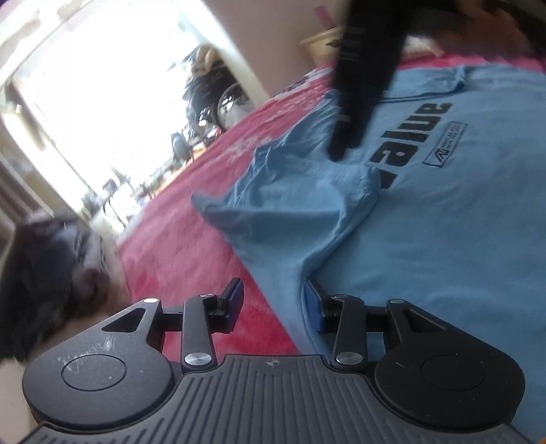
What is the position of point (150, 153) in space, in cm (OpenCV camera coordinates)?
(-125.8, -71.6, 228.5)

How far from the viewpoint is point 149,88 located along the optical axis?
1984mm

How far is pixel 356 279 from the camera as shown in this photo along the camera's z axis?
0.16 metres

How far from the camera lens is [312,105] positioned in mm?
446

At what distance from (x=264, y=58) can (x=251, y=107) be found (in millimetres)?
415

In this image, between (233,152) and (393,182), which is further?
(233,152)

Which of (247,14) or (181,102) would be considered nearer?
(247,14)

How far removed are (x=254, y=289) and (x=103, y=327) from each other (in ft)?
0.47

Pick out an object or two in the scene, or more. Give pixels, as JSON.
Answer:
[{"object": "bright window", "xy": [102, 102]}]

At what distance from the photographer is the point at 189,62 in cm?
164.4

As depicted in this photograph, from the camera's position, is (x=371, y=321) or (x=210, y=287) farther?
(x=210, y=287)

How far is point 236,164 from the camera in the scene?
1.384ft

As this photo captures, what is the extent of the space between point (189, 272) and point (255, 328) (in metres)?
0.13

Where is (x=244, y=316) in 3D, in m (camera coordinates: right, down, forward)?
(-0.025, 0.073, 0.193)

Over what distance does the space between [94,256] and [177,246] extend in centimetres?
13.7

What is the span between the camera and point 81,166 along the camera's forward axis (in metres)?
1.88

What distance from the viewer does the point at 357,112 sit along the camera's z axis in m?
0.12

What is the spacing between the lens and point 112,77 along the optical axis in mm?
1784
